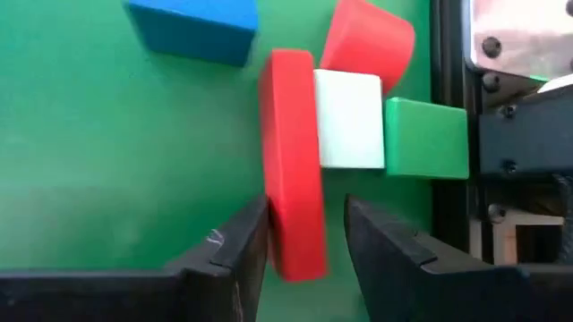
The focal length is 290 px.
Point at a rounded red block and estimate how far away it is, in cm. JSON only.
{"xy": [369, 37], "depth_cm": 11.4}
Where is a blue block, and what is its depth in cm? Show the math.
Pixel: (192, 28)
Edges: (139, 33), (255, 33)
Size in the image = 255 − 139 = 116 px
Real size ≈ 4.0 cm
Distance = focal length × real size / size in the image = 290 × 4.0 / 116 = 10.0 cm
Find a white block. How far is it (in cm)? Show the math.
Pixel: (349, 121)
Edges: (347, 72), (353, 168)
Size in the image = √((353 − 347)² + (168 − 72)²) = 96 px
Real size ≈ 3.7 cm
Distance = focal length × real size / size in the image = 290 × 3.7 / 96 = 11.2 cm
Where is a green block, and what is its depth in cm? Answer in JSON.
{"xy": [429, 138], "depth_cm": 11.8}
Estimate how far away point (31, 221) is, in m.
0.099
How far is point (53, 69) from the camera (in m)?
0.105
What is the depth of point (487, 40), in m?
0.128
